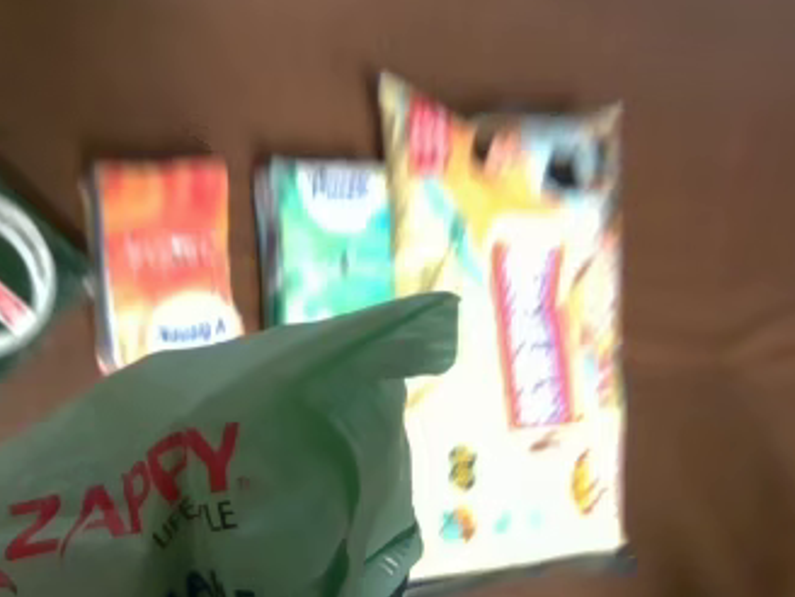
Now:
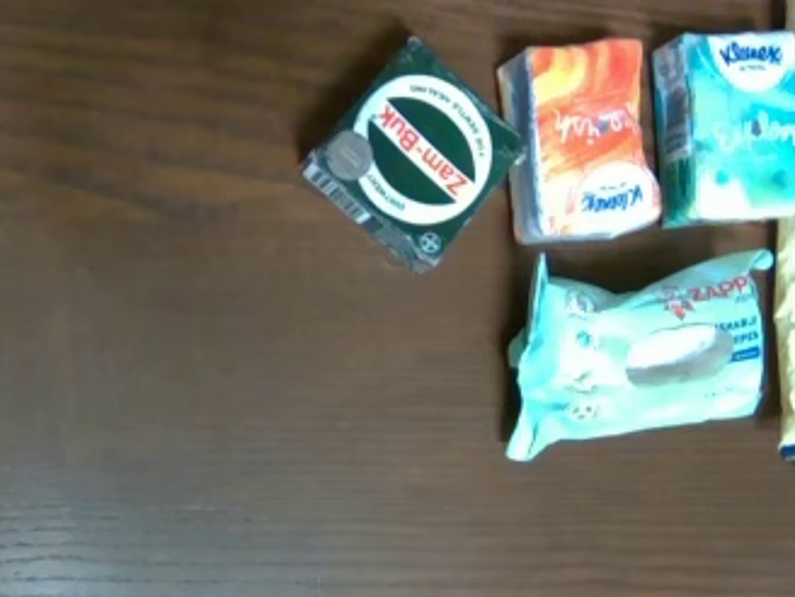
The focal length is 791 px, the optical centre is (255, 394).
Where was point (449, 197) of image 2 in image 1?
[3, 326]
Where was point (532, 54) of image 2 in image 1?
[101, 171]
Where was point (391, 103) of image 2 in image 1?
out of view
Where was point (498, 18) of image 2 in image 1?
[83, 127]
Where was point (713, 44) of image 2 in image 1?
[301, 173]
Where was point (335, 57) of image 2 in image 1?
out of view
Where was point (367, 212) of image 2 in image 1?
out of view
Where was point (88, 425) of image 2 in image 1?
out of view
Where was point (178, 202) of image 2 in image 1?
out of view
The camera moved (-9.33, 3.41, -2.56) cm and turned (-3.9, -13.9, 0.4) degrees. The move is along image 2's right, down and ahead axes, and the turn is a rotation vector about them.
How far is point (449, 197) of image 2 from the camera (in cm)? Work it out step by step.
In image 1: (3, 326)
Lens distortion: small
Without the rotation = (3, 326) rotated by (3.9, 13.9, -0.4) degrees = (201, 277)
Disparity in x = 201 - 449 = -248 px
Pixels from centre = 201 - 255 = -54 px
Depth = (focal length * move right - pixels from centre * move ahead) / disparity = (791 * (-9.33) - (-54) * (-2.56)) / (-248) = (-7380.03 - 138.24) / (-248) = -7518.27 / (-248) = 30.3 cm
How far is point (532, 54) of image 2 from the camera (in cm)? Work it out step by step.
In image 1: (101, 171)
Lens distortion: small
Without the rotation = (101, 171) rotated by (3.9, 13.9, -0.4) degrees = (292, 116)
Disparity in x = 292 - 532 = -240 px
Pixels from centre = 292 - 255 = 37 px
Depth = (focal length * move right - pixels from centre * move ahead) / disparity = (791 * (-9.33) - 37 * (-2.56)) / (-240) = (-7380.03 - (-94.72)) / (-240) = -7285.31 / (-240) = 30.4 cm
